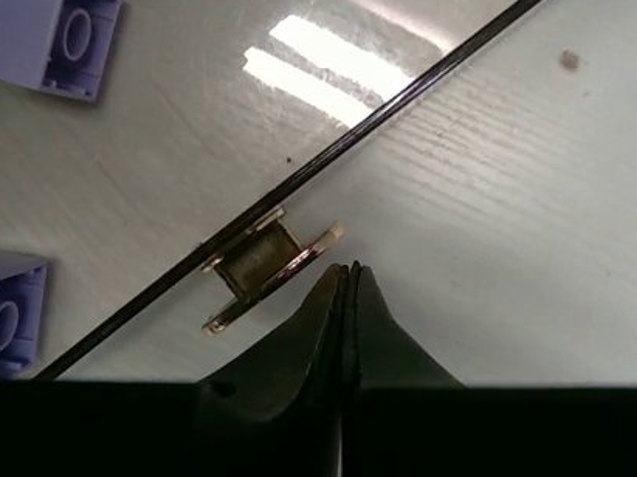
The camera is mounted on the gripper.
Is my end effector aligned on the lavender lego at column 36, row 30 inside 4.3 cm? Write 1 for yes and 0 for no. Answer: 0
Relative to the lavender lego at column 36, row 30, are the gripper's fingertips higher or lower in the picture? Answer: lower
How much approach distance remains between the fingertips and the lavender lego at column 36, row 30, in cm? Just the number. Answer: 4.1
